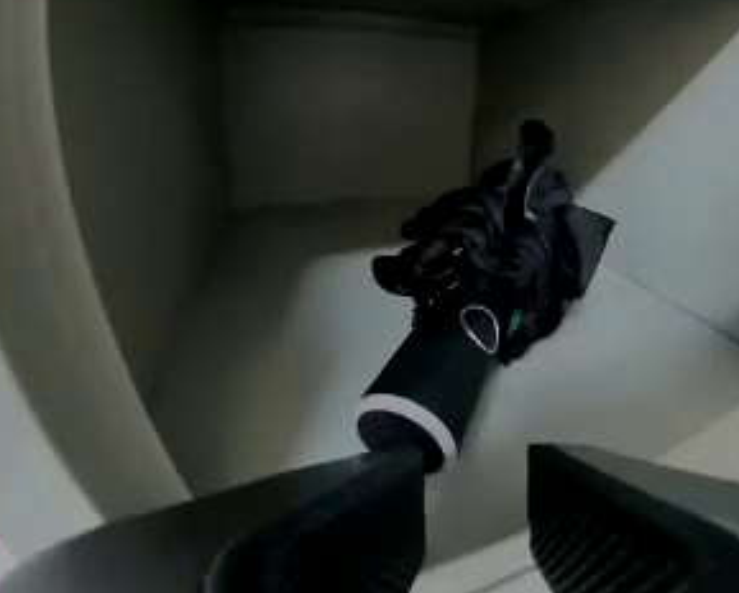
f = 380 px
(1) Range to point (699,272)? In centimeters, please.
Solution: 17.0 centimeters
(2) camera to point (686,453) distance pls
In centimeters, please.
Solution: 10.2 centimeters
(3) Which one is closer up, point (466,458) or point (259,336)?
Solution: Point (466,458)
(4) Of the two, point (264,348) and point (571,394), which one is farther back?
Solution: Point (264,348)
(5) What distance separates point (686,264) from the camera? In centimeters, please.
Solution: 17.9 centimeters
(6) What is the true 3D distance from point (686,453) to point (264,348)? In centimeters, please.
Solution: 17.9 centimeters
